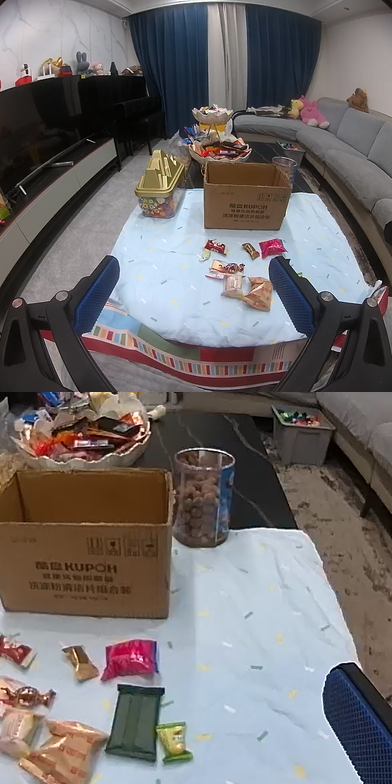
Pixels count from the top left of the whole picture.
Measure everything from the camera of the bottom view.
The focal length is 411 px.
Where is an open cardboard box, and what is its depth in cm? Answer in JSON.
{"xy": [84, 545], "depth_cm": 47.7}
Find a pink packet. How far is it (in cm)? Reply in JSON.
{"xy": [131, 659], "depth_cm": 45.2}
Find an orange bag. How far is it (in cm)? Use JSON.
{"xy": [64, 755], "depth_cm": 34.8}
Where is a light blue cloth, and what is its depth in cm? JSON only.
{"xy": [250, 618], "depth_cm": 54.4}
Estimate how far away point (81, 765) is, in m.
0.349
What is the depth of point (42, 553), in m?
0.487
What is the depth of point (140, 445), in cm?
77.1
